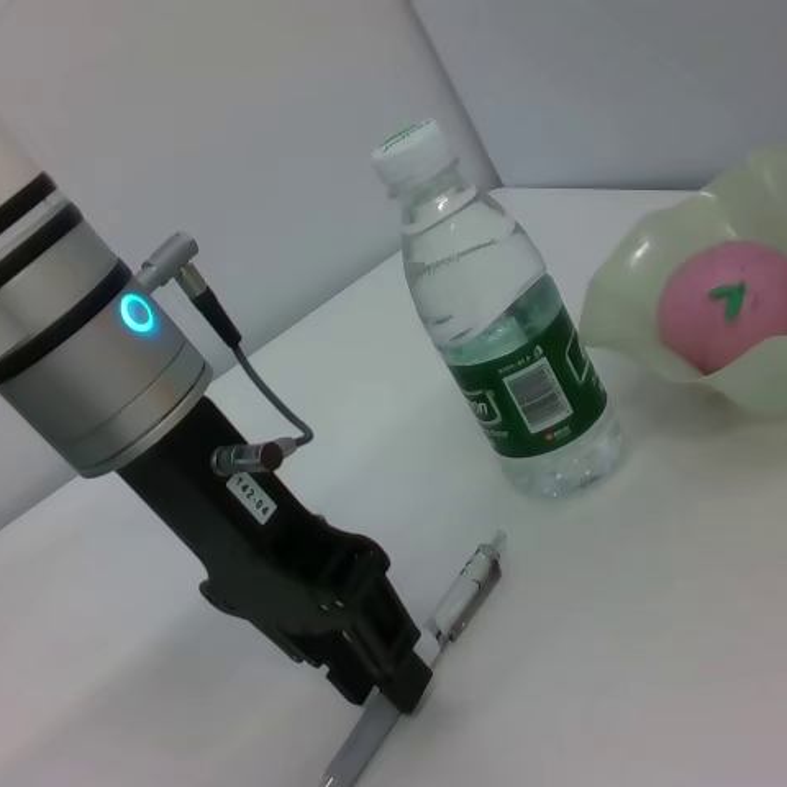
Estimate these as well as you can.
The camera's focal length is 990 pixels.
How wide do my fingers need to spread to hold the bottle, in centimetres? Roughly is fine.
6 centimetres
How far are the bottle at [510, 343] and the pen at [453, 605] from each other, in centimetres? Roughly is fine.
11 centimetres
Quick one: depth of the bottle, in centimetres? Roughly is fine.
42 centimetres
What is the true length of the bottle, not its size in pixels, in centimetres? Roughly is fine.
18 centimetres
